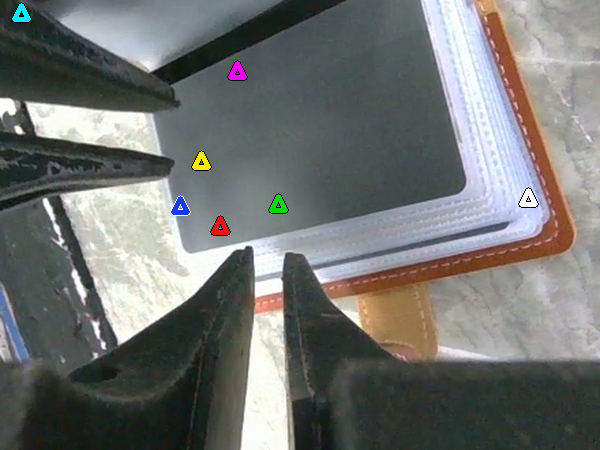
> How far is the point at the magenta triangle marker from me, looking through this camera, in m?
approximately 0.147 m
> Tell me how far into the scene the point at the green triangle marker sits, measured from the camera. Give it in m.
approximately 0.146 m
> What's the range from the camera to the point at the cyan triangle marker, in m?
approximately 0.107 m
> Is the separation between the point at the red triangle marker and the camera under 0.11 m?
nope
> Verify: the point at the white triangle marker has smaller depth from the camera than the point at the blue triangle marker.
yep
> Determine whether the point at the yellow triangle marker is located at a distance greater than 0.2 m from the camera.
nope
